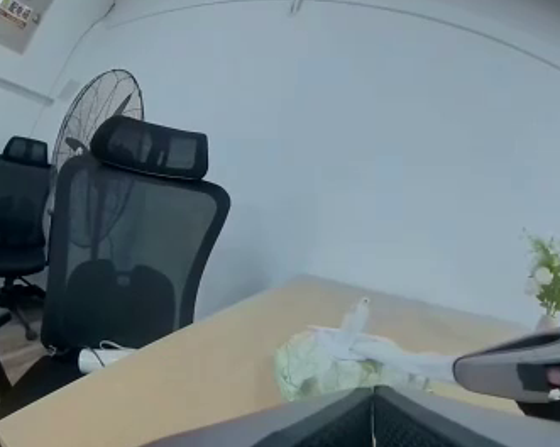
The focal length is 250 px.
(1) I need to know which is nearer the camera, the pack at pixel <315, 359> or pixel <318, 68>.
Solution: pack at pixel <315, 359>
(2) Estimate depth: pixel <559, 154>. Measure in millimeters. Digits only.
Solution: 715
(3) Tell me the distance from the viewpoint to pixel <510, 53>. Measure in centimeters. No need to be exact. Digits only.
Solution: 83
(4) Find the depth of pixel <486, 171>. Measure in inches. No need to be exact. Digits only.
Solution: 33
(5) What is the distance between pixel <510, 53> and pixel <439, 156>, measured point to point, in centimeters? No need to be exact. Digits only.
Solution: 74
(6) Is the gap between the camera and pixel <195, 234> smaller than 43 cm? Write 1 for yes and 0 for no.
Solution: 0
